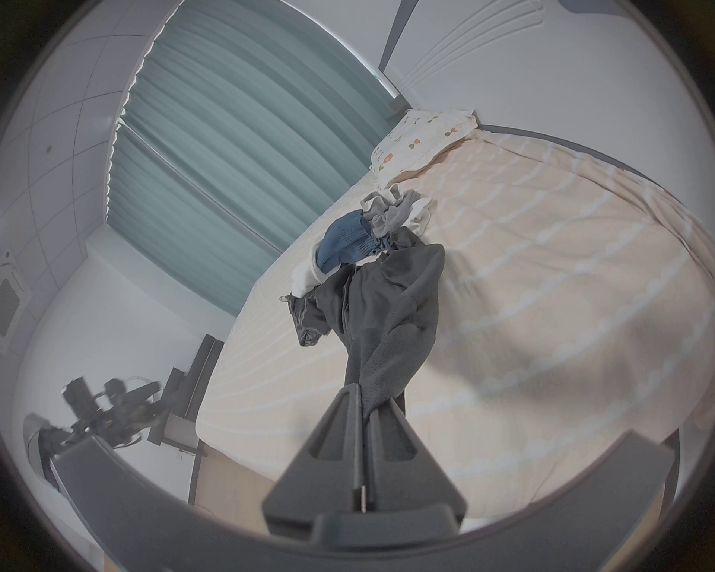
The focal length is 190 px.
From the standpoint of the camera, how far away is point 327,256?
50.0 cm

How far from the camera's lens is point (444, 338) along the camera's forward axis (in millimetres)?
238

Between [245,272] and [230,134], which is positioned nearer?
[230,134]

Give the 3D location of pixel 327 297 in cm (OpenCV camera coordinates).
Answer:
(-6.0, 2.4, 39.4)

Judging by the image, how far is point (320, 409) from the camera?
12.59 inches

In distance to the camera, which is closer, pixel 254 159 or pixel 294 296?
pixel 294 296

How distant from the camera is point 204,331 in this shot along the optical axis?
2284mm

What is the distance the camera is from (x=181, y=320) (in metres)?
2.100

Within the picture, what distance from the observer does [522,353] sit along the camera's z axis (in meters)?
0.158

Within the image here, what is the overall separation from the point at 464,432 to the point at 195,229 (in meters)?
2.586

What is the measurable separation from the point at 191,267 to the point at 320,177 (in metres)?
2.117

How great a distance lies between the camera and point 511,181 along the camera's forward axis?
0.286m

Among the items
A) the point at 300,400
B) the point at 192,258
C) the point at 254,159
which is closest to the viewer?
the point at 300,400

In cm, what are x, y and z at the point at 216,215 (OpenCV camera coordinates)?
(-143.4, -71.8, 162.9)

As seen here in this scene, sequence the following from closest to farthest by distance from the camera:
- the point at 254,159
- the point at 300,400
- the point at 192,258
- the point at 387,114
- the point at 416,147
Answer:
the point at 300,400 → the point at 416,147 → the point at 387,114 → the point at 254,159 → the point at 192,258

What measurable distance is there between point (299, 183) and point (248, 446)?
1.721m

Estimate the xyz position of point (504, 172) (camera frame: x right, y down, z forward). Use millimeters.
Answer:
(312, -240, 309)

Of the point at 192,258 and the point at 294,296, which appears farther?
the point at 192,258

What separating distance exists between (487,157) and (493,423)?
0.555 meters

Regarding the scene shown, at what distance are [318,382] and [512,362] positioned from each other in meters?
0.342

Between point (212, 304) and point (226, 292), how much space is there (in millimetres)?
452

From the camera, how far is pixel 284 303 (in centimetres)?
78.6

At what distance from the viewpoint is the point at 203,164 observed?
4.137 ft
